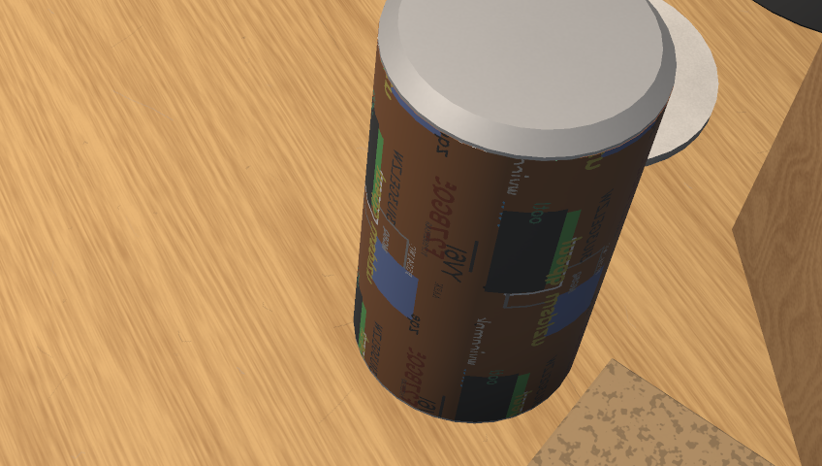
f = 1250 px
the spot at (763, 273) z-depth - 15 in
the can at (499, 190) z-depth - 10 in
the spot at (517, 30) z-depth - 11 in
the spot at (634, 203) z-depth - 16 in
